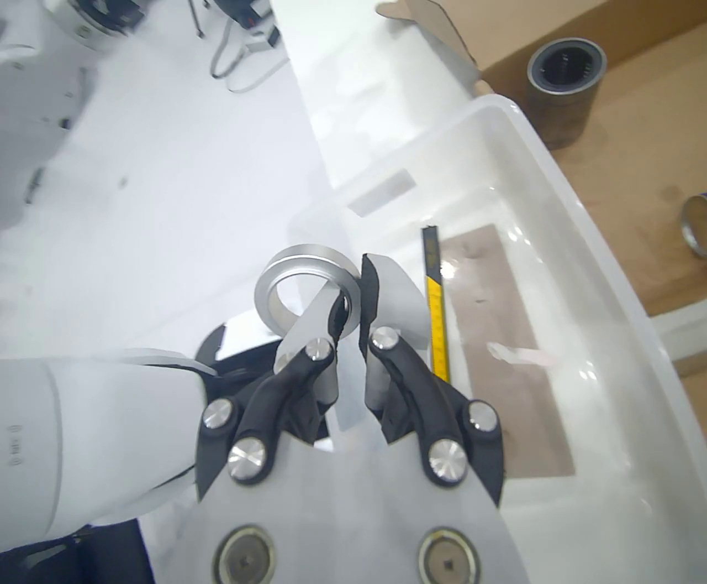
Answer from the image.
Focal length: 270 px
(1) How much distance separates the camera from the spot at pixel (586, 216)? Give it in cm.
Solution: Approximately 13.7 cm
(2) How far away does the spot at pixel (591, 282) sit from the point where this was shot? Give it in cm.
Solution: Approximately 15.4 cm
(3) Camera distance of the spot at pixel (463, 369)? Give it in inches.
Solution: Approximately 9.4 in
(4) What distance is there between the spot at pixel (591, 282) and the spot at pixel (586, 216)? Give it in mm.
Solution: Approximately 44 mm
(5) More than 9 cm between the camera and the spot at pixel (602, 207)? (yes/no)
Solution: Yes
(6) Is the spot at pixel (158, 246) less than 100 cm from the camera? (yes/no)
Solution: No
